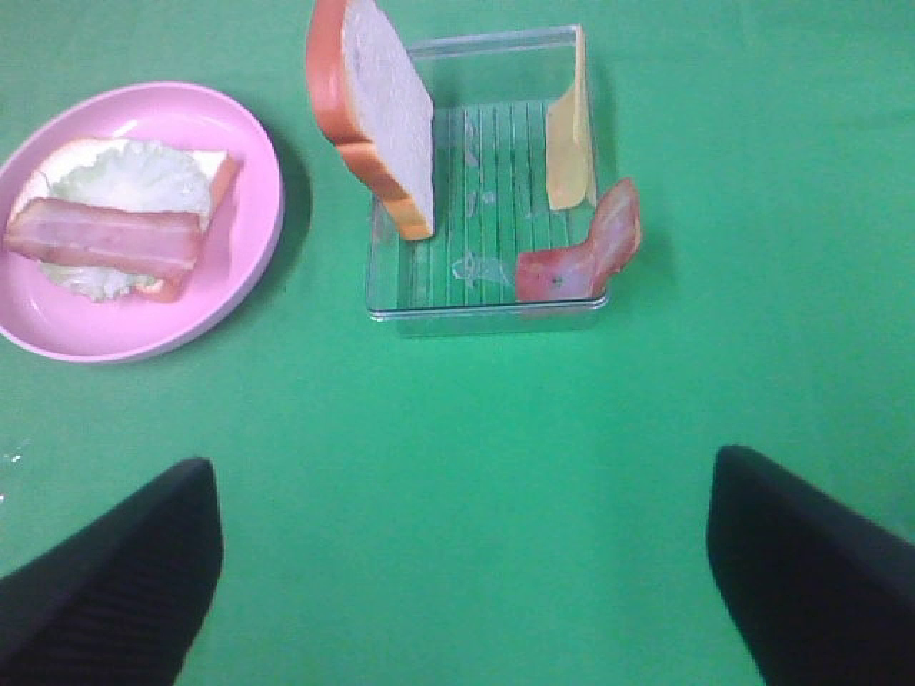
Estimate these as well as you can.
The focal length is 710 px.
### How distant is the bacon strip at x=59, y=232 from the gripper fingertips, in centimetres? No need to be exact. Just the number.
43

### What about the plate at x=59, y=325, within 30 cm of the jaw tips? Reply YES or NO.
NO

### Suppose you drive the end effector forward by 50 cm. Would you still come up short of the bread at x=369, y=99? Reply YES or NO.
NO

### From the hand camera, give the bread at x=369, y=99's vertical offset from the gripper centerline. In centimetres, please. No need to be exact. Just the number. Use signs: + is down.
-5

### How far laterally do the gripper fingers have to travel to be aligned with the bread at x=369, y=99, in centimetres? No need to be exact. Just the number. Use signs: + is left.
4

